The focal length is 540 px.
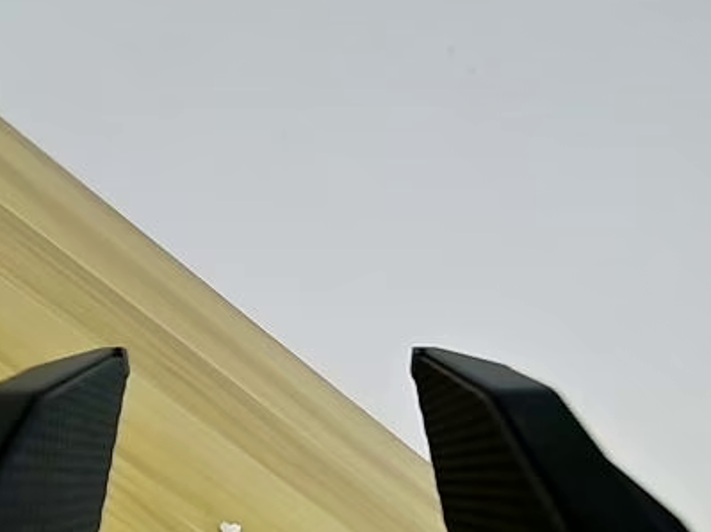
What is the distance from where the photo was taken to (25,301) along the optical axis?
33.4cm

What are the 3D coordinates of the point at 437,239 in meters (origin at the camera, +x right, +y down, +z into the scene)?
(0.082, -0.026, 0.576)

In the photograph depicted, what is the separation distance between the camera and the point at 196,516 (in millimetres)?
294

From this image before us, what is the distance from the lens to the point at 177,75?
51.4 centimetres

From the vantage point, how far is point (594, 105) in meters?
0.55

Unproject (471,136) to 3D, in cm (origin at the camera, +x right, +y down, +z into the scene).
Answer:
(10.7, -12.2, 55.2)

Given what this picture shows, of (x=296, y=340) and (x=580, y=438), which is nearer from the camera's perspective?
(x=580, y=438)

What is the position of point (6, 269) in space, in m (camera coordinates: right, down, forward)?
(-0.242, 0.001, 0.347)

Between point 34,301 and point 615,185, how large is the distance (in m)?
0.53

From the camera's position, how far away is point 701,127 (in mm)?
562

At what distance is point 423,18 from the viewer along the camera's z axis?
51.8cm

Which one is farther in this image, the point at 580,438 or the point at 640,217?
the point at 640,217

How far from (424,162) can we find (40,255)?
14.24 inches

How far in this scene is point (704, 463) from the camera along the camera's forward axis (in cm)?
66.6

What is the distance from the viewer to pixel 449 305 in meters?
0.59

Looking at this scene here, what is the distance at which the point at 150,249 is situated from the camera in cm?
56.4

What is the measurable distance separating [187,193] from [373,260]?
20.5 cm

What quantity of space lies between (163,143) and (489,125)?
315 mm

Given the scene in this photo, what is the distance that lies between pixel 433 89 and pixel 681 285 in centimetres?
32.4

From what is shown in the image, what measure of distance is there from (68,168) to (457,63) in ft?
1.28
